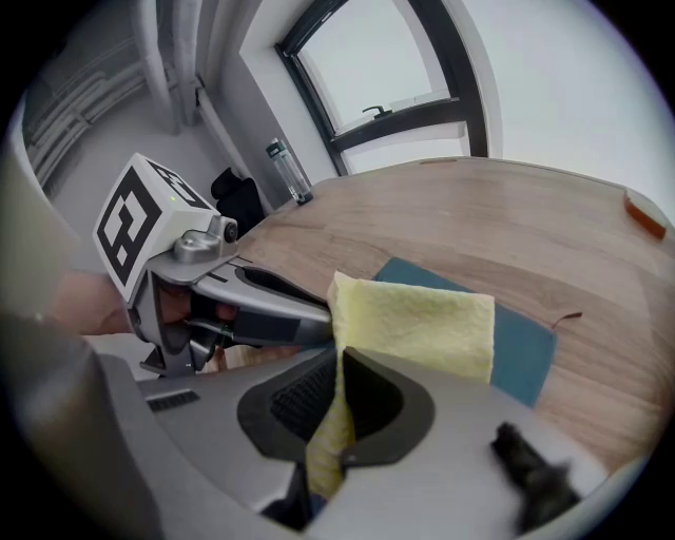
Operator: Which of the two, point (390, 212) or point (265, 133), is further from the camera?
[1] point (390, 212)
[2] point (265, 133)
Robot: [2] point (265, 133)
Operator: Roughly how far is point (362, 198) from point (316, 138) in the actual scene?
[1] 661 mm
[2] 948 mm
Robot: [2] 948 mm
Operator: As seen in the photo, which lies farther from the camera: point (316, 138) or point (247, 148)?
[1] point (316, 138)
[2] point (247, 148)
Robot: [2] point (247, 148)
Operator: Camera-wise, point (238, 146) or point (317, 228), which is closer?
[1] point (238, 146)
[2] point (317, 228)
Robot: [2] point (317, 228)
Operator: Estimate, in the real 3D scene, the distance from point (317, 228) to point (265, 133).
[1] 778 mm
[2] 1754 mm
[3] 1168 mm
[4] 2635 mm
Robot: [3] 1168 mm
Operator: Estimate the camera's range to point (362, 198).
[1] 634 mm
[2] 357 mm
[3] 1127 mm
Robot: [2] 357 mm
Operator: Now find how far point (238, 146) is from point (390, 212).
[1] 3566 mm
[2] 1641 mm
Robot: [2] 1641 mm
